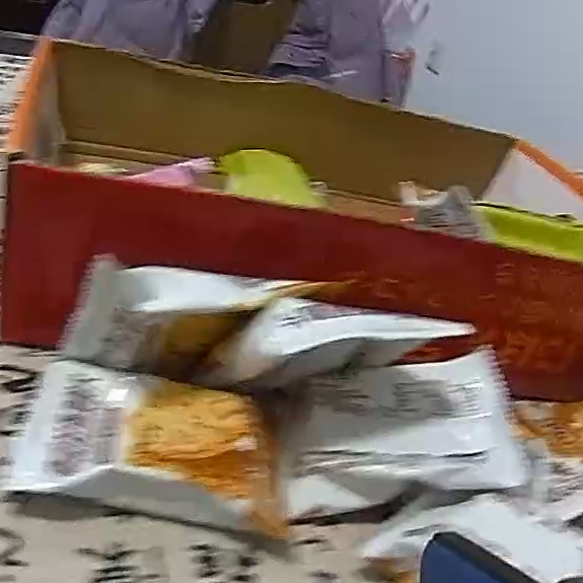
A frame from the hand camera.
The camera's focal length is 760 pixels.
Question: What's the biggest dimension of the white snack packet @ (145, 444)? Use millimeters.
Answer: It's 75 mm long.

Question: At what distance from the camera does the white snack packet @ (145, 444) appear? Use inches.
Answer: Roughly 8.8 in from the viewpoint.

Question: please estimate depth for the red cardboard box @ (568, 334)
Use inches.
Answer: I'd estimate 11.6 in.

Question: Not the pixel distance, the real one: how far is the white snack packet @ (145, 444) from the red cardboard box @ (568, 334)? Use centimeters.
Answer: I get 19.3 cm.

